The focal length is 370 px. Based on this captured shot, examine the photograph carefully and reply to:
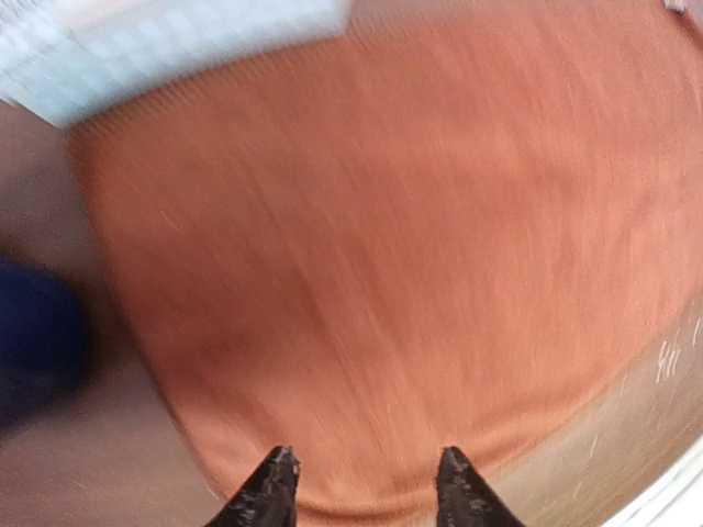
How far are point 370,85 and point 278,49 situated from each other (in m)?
0.062

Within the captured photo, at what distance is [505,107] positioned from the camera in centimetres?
21.5

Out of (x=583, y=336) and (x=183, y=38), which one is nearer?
(x=183, y=38)

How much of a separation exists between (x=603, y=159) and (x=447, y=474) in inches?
9.91

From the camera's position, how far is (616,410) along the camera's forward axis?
21.1cm

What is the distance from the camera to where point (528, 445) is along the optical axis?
0.199m

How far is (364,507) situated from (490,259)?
0.161 m

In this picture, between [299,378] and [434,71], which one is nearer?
[299,378]

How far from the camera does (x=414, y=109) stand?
0.673 ft

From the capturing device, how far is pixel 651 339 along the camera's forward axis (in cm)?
21.9

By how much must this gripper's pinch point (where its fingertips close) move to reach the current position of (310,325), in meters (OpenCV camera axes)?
(-0.027, -0.027, 0.094)

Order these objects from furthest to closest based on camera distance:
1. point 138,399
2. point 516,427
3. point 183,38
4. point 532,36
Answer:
point 532,36
point 516,427
point 138,399
point 183,38

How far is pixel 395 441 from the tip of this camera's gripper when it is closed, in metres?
0.105

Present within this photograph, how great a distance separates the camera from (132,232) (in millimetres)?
178

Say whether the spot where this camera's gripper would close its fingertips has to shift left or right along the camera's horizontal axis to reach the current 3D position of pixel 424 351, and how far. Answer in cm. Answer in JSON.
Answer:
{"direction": "right", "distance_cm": 3.3}

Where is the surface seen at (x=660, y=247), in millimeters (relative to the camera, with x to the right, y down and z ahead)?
(239, -22, 227)

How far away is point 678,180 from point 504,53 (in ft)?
0.642

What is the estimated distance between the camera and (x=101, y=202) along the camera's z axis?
176mm

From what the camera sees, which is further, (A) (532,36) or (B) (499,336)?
(A) (532,36)

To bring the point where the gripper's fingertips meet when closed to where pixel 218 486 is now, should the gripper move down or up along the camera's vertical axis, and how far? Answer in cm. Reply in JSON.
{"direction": "down", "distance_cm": 6.6}

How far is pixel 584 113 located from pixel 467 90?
101 millimetres

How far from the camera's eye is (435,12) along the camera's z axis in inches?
8.45

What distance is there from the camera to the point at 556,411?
0.203 metres

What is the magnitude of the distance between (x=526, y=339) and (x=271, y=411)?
151mm

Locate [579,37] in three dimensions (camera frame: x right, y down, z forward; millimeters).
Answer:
(188, -204, 234)

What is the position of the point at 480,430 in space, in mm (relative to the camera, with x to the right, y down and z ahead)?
(70, 91, 195)

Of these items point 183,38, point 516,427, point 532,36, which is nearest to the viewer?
point 183,38
